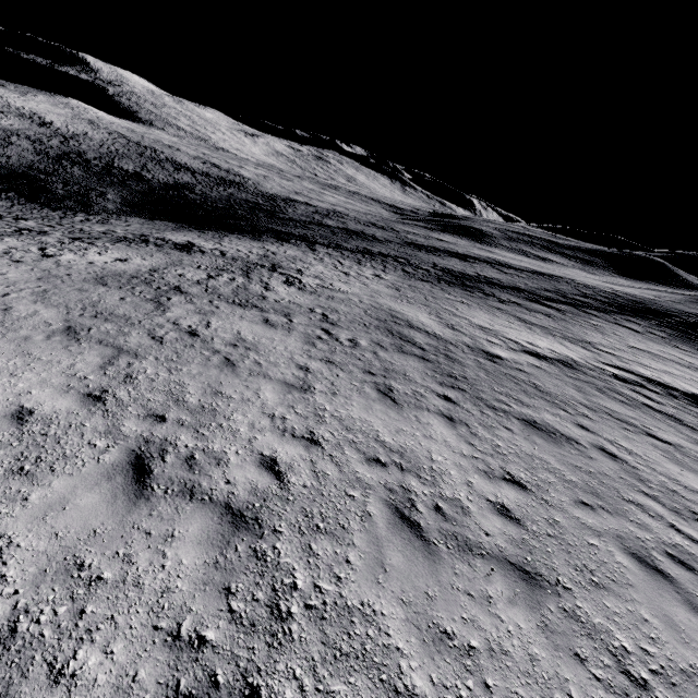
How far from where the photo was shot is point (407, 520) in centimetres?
541

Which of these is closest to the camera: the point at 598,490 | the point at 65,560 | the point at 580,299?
the point at 65,560

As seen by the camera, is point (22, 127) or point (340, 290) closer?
point (340, 290)

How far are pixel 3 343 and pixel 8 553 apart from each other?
6127 millimetres

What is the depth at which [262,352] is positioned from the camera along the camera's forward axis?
10242mm

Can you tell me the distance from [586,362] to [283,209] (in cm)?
6132

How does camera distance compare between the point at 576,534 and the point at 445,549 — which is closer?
the point at 445,549

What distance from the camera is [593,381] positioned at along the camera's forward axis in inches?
591

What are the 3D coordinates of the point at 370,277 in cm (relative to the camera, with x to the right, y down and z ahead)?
(172, -577, 2817)

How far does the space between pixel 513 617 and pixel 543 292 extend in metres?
35.8

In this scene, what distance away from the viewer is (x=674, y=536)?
6.50 m

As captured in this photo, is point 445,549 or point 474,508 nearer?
point 445,549

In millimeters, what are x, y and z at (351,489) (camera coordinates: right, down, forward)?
(45, 2322, 5781)

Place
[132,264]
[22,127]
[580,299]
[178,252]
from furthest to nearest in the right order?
[22,127], [580,299], [178,252], [132,264]

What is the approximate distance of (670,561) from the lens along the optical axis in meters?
5.86

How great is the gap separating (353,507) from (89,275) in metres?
15.0

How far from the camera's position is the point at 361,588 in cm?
425

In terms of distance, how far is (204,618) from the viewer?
11.8 ft

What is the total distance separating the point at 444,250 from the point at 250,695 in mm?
56007

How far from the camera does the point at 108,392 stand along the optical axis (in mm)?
6855

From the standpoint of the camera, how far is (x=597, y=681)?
3879 millimetres

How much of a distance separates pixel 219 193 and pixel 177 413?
75.7 m

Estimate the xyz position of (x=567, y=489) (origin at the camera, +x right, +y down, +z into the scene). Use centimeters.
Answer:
(447, 286, 713)
